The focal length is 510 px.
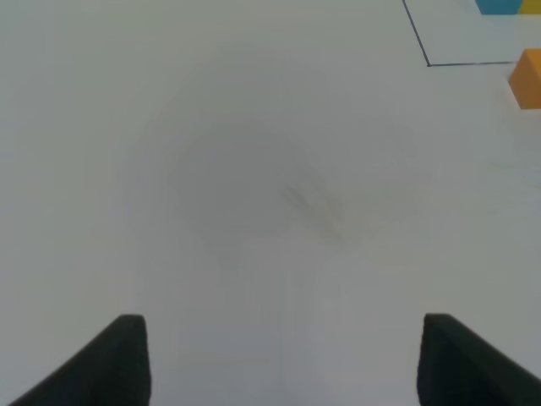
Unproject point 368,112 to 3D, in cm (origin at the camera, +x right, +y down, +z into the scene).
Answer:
(9.3, -8.3, 48.6)

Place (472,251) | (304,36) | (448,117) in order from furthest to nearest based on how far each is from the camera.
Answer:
(304,36) > (448,117) > (472,251)

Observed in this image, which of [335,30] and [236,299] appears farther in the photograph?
[335,30]

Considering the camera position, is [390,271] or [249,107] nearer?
[390,271]

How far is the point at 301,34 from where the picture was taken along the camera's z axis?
0.550 meters

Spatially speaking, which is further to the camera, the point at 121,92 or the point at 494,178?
the point at 121,92

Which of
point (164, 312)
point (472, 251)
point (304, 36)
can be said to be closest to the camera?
point (164, 312)

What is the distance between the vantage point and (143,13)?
1.857 ft

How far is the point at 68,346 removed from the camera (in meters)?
0.354

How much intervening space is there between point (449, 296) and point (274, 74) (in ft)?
0.886

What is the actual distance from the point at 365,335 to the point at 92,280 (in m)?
0.202

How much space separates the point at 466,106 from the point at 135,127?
12.26 inches

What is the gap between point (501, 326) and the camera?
367 mm

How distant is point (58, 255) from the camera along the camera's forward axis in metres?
0.395

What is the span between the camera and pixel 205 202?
1.393 feet

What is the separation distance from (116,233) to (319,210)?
16.4cm

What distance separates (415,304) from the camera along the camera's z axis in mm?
376

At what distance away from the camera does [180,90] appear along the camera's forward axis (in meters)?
0.499

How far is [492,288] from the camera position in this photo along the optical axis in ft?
1.258

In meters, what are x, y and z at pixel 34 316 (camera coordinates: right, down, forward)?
(-0.166, 0.082, 0.366)

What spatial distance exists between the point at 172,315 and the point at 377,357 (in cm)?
14.6

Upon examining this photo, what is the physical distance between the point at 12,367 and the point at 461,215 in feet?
1.148

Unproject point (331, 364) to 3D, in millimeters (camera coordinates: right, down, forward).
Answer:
(42, 111, 350)
